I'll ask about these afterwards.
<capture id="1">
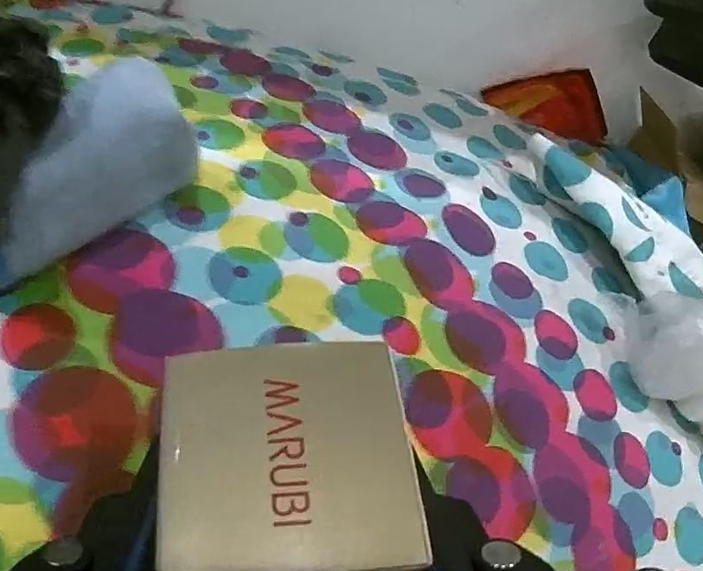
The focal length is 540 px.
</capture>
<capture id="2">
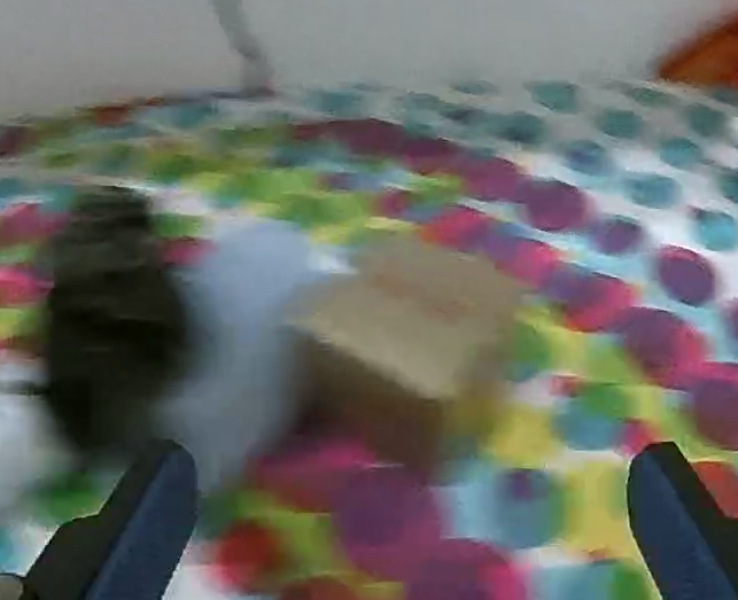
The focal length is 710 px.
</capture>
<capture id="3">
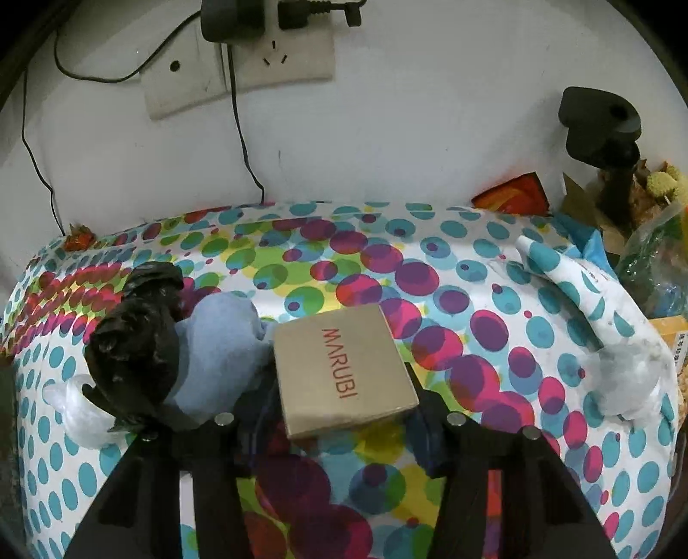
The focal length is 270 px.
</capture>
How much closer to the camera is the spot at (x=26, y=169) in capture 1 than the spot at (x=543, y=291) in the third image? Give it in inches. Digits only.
1.1

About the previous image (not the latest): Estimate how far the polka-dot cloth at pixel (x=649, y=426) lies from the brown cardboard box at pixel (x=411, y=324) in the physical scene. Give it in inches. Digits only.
3.2

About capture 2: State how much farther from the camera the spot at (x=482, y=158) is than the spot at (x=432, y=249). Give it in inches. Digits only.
3.9

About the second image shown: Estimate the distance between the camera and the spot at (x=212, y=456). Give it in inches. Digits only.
7.0

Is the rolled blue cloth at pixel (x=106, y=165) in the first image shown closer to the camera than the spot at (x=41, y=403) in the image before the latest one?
Yes

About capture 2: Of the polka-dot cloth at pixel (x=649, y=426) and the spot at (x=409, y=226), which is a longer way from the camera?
spot at (x=409, y=226)

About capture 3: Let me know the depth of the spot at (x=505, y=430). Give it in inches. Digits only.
4.0

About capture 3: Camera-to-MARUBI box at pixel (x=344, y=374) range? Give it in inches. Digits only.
3.3

